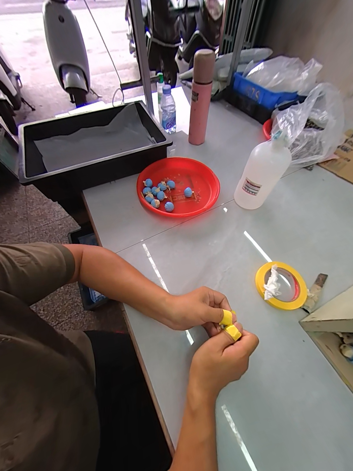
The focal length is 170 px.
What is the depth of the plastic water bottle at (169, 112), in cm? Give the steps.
Opposite edges: (167, 84), (169, 133)
True size ≈ 19.4 cm
Apparent size = √((169 - 167)² + (133 - 84)²) = 49 px
Depth = focal length · true size / apparent size = 170 · 19.4 / 49 = 67.3 cm
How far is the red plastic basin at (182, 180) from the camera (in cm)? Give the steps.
Opposite edges: (136, 187), (220, 187)
True size ≈ 27.5 cm
Apparent size = 220 - 136 = 84 px
Depth = focal length · true size / apparent size = 170 · 27.5 / 84 = 55.7 cm
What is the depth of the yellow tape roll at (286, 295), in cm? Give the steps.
Opposite edges: (255, 285), (306, 286)
True size ≈ 12.2 cm
Apparent size = √((306 - 255)² + (286 - 285)²) = 51 px
Depth = focal length · true size / apparent size = 170 · 12.2 / 51 = 40.7 cm
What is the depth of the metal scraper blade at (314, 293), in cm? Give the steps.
Opposite edges: (322, 273), (307, 312)
True size ≈ 10.0 cm
Apparent size = √((322 - 307)² + (312 - 273)²) = 42 px
Depth = focal length · true size / apparent size = 170 · 10.0 / 42 = 40.5 cm
